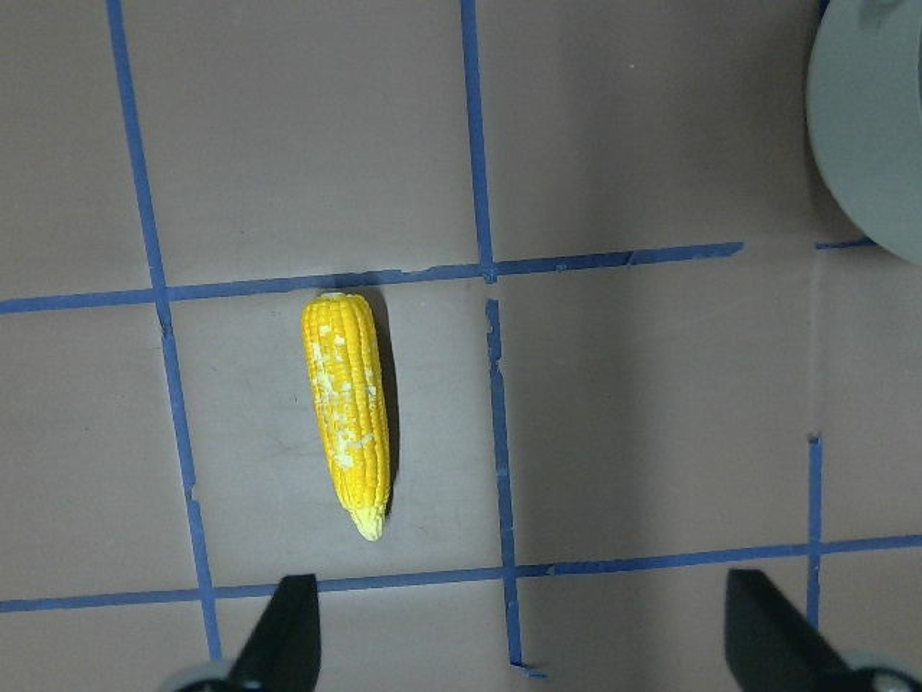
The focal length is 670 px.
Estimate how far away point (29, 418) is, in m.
0.494
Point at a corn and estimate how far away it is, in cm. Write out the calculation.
Position in the image: (337, 323)
Endpoints: (333, 293), (368, 539)
Apparent size = √((368 - 333)² + (539 - 293)²) = 248 px
Real size ≈ 17.8 cm
Depth = focal length · real size / apparent size = 670 · 17.8 / 248 = 48.1 cm
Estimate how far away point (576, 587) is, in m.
0.525
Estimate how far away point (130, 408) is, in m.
0.494
